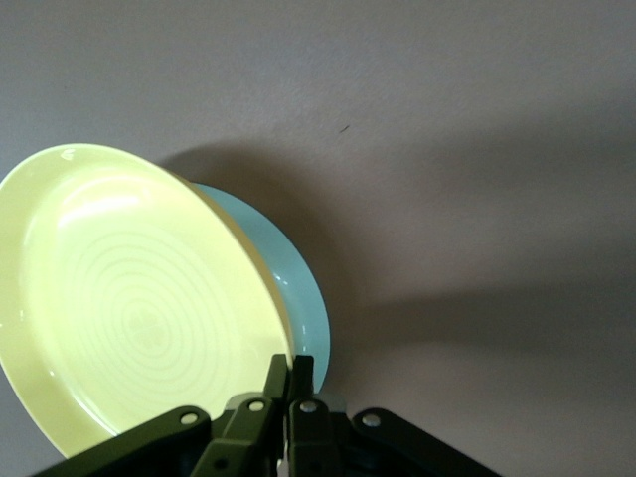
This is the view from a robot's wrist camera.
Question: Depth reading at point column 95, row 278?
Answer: 20.5 cm

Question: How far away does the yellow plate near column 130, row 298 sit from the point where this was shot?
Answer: 20.1 cm

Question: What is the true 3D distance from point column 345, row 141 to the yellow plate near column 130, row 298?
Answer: 13.8 cm

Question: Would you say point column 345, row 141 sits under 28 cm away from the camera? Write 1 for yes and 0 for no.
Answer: 1

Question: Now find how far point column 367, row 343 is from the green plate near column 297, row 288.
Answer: 4.9 cm

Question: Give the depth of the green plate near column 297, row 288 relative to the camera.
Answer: 21.3 cm

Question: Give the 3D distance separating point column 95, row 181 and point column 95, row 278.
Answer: 5.5 cm

